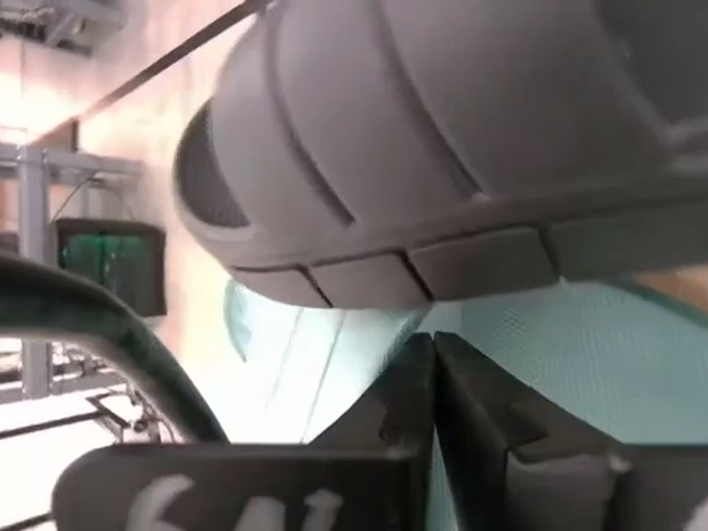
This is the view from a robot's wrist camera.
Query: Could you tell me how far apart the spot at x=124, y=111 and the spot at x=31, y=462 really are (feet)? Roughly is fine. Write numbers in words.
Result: Seven feet.
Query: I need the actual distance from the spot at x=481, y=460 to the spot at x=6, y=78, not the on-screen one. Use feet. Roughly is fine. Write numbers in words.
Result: Sixteen feet.
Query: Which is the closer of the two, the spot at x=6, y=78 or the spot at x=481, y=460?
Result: The spot at x=481, y=460.
